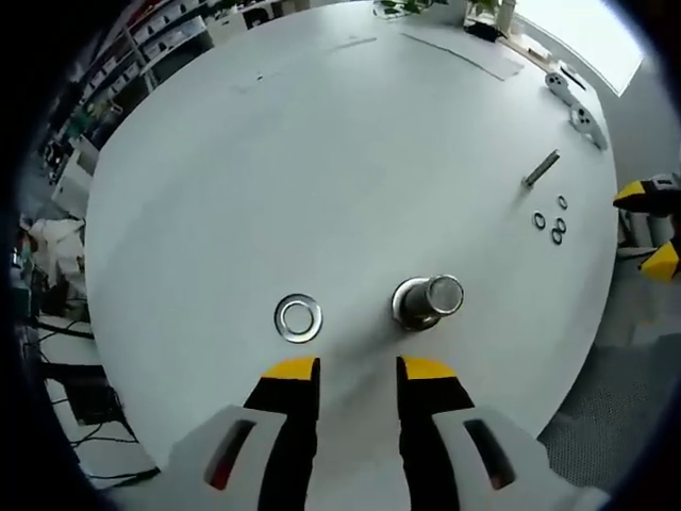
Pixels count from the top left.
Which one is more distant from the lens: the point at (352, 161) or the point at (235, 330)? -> the point at (352, 161)
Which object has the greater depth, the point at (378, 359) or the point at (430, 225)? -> the point at (430, 225)
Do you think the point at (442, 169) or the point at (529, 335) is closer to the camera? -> the point at (529, 335)
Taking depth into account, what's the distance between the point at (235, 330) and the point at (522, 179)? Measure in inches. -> about 12.4in
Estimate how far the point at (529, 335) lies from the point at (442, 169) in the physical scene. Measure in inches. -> about 6.7in
